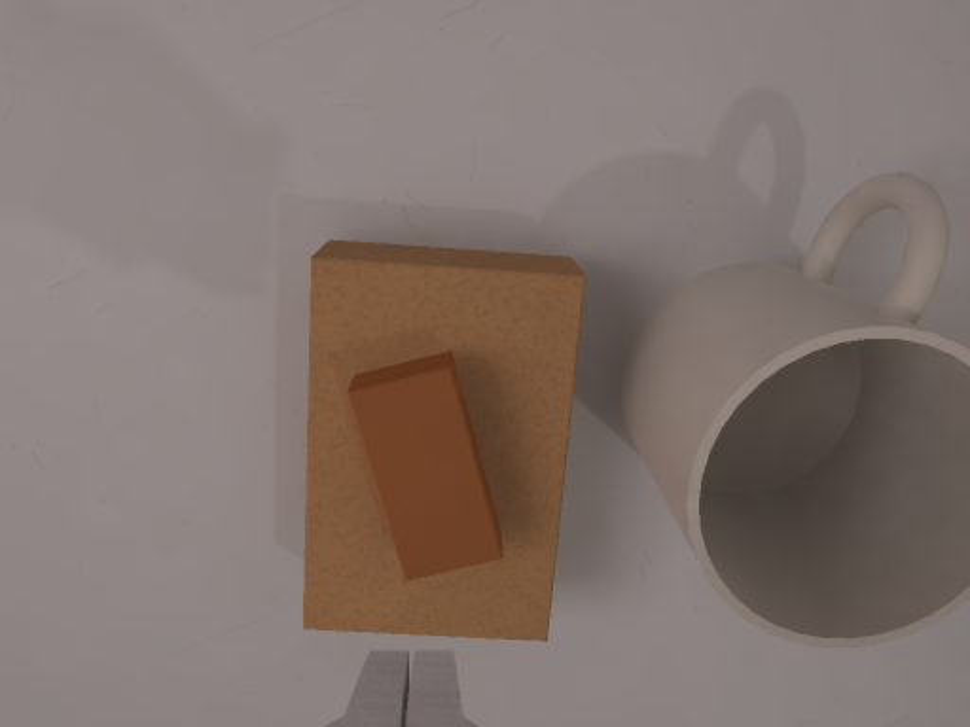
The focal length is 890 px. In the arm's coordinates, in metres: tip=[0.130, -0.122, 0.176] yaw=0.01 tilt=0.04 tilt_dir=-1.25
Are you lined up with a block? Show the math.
Block: at (427, 466)
Going straight down, the gripper lands at: (428, 491)
Error right in the image: about -0.001 m
Error up in the image: about 0.007 m
Image right, in the arm's axes = (cos(yaw), sin(yaw)) = (cos(0.01), sin(0.01)) = (1.000, 0.010)
Image up, in the arm's axes = (-sin(yaw), cos(yaw)) = (-0.010, 1.000)
Move = error right * image right + error up * image up = -0.001 * (1.000, 0.010) + 0.007 * (-0.010, 1.000) = (-0.001, 0.007) m
Target = tip + move = (0.130, -0.122) + (-0.001, 0.007) = (0.129, -0.115) m
Length of the move = sqrt((-0.001)^2 + 0.007^2) = 0.007 m
Lined up (within 0.02 m)? 0.007 < 0.02, so yes
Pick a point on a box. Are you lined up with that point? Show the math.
Box: at (508, 406)
Going straight down, the gripper lands at: (428, 491)
Error right in the image: about 0.024 m
Error up in the image: about 0.020 m
Image right, in the arm's axes = (cos(yaw), sin(yaw)) = (cos(0.01), sin(0.01)) = (1.000, 0.010)
Image up, in the arm's axes = (-sin(yaw), cos(yaw)) = (-0.010, 1.000)
Move = error right * image right + error up * image up = 0.024 * (1.000, 0.010) + 0.020 * (-0.010, 1.000) = (0.024, 0.020) m
Target = tip + move = (0.130, -0.122) + (0.024, 0.020) = (0.154, -0.102) m
Length of the move = sqrt(0.024^2 + 0.020^2) = 0.031 m
Lined up (within 0.02 m)? 0.031 >= 0.02, so no
